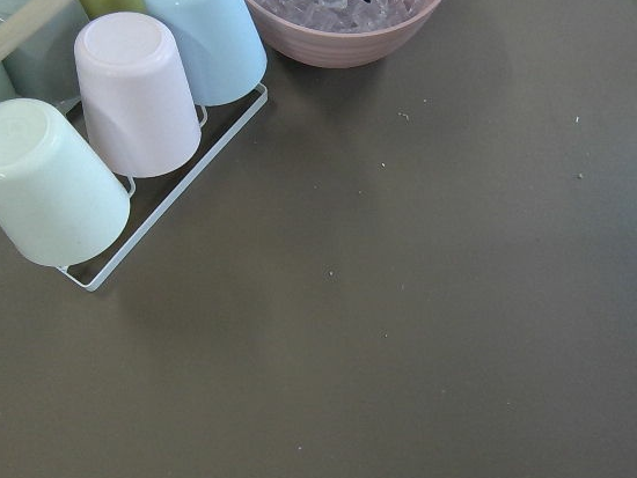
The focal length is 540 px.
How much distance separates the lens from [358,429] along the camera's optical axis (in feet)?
1.314

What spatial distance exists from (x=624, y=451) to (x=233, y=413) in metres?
0.298

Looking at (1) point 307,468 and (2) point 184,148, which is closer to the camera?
(2) point 184,148

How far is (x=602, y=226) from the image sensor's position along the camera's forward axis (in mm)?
470

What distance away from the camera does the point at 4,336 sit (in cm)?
40.2

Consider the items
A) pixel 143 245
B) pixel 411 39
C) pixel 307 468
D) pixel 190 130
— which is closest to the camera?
pixel 190 130

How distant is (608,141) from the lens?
1.637 feet

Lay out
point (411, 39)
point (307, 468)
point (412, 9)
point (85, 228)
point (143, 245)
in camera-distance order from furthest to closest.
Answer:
point (411, 39) → point (412, 9) → point (143, 245) → point (307, 468) → point (85, 228)

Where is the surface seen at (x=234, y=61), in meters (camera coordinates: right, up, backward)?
(-0.056, 0.119, -0.361)

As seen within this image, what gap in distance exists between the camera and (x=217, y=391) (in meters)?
0.401

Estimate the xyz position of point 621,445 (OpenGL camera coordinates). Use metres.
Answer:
(0.232, -0.158, -0.412)

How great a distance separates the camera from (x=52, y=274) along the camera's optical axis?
1.375 ft

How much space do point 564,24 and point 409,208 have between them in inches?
10.58

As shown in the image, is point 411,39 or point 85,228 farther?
point 411,39

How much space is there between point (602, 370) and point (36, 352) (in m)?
0.436

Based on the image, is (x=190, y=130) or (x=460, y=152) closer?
(x=190, y=130)

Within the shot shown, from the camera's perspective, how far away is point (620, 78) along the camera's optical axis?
0.524m

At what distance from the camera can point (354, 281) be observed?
436 mm

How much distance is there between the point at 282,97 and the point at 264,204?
0.105 meters

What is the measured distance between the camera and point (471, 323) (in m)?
0.433

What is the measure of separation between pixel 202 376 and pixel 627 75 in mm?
487

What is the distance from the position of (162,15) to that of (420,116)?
0.253m

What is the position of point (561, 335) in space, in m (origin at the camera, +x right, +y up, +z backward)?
(0.196, -0.078, -0.436)
